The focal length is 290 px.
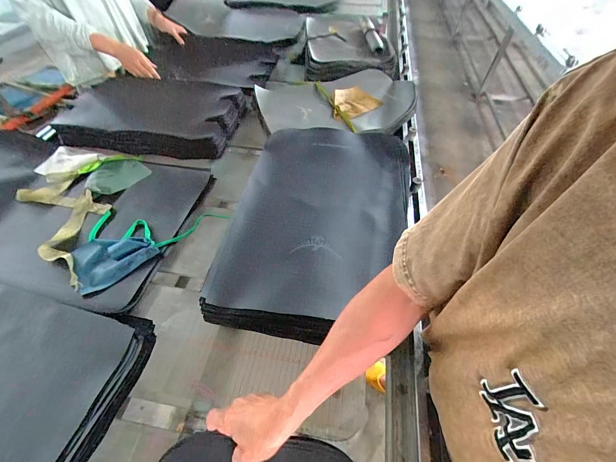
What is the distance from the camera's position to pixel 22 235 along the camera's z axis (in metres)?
0.637

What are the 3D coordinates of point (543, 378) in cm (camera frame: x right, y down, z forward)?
(16.2, 10.2, 19.7)

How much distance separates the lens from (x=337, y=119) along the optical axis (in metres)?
0.883

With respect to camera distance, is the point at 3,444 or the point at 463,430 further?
the point at 3,444

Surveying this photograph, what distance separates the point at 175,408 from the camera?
1.452 feet

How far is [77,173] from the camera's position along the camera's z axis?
729mm

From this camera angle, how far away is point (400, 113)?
813 millimetres

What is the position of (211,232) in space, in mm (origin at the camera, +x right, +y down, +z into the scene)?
(-222, 3, 657)

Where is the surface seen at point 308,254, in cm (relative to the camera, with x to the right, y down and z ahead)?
(0.0, 4.1, 50.1)

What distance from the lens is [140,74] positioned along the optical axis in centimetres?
102.0

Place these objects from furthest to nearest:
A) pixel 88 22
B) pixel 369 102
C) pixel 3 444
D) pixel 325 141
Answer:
1. pixel 88 22
2. pixel 369 102
3. pixel 325 141
4. pixel 3 444

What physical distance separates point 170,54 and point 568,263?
1.561m

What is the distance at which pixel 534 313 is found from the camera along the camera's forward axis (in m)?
0.195

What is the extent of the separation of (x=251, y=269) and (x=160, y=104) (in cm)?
94.8

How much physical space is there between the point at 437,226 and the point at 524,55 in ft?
8.519

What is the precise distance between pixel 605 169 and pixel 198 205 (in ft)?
2.370

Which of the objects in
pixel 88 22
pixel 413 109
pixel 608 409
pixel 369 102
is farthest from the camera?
pixel 88 22

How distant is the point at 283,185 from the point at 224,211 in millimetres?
178

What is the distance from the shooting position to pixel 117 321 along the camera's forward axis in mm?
458

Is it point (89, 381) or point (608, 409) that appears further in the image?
point (89, 381)

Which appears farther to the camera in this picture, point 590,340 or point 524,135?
point 524,135

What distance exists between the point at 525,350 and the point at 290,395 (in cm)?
25.1

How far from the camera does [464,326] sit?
265 mm
